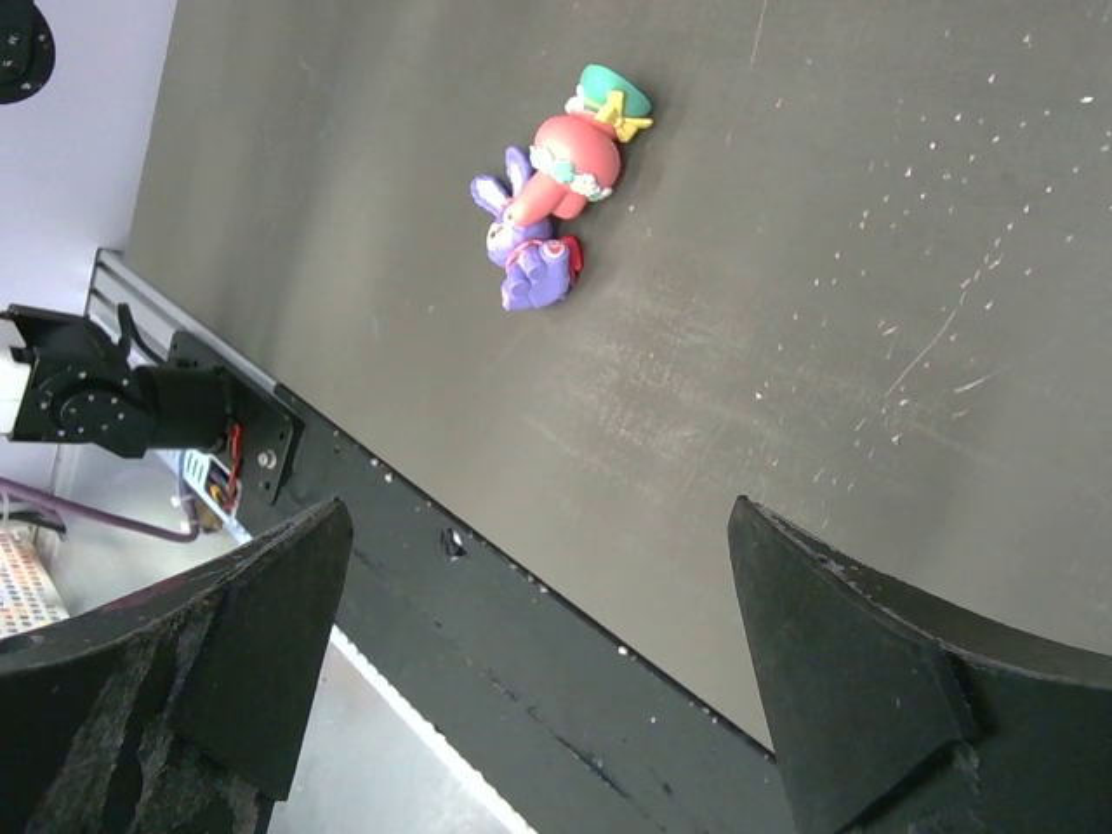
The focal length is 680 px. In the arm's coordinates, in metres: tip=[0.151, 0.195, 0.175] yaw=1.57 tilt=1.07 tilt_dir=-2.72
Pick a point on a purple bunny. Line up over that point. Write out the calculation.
Purple bunny: at (542, 264)
Going straight down, the gripper lands at: (780, 492)
Gap right in the image ≈ -0.100 m
Gap up in the image ≈ 0.104 m
Image right, in the arm's axes = (cos(yaw), sin(yaw)) = (cos(1.57), sin(1.57)) = (0.001, 1.000)
Image up, in the arm's axes = (-sin(yaw), cos(yaw)) = (-1.000, 0.001)
Move = gap right × image right + gap up × image up = -0.100 × (0.001, 1.000) + 0.104 × (-1.000, 0.001) = (-0.104, -0.100) m
New position = tip + move = (0.151, 0.195) + (-0.104, -0.100) = (0.047, 0.095) m
Distance to move = √((-0.104)² + (-0.100)²) = 0.144 m
Lined up to begin with (within 0.02 m)? 0.144 ≥ 0.02, so no
